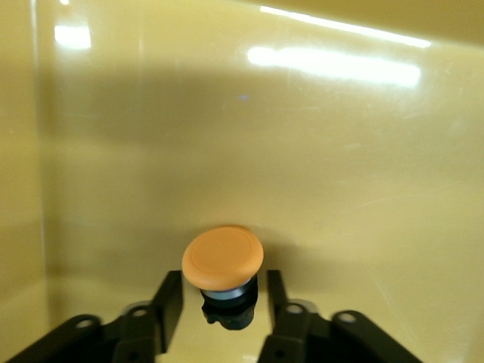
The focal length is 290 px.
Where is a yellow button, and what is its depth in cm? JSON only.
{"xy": [224, 257], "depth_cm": 13.4}
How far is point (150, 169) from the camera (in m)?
0.148
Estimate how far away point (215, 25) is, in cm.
12.6
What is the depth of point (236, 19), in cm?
12.5
